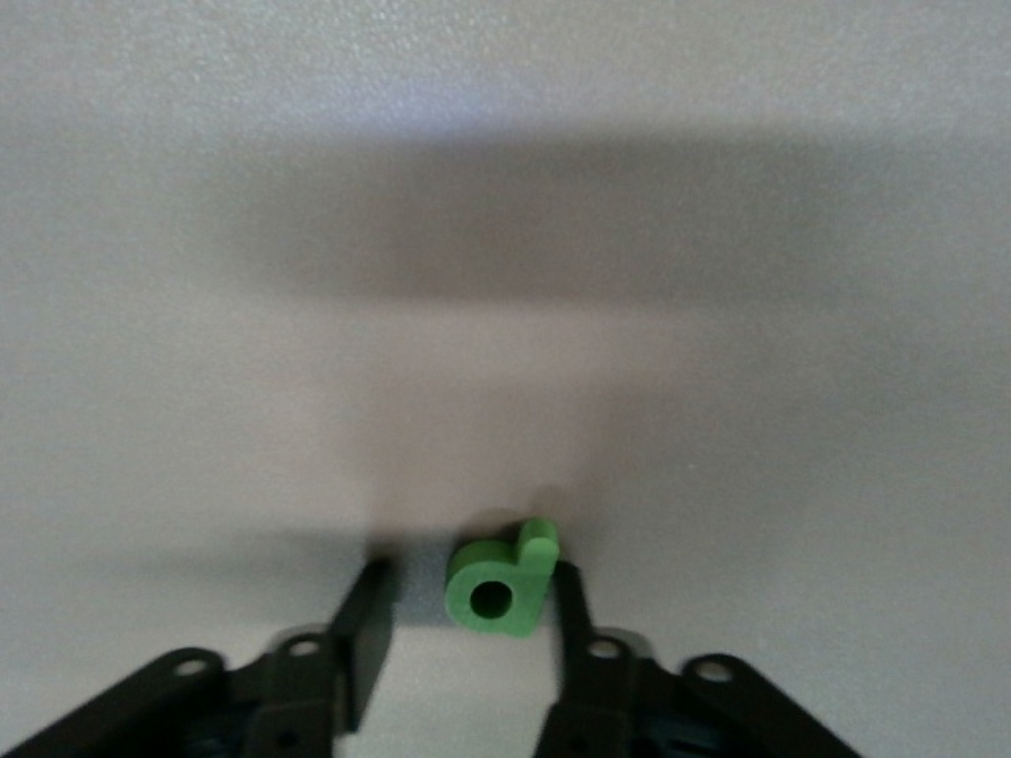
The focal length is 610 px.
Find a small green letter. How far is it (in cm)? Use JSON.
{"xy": [496, 580], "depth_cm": 15.4}
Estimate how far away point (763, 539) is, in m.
0.153
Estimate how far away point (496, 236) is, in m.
0.122
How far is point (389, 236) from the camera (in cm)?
12.2
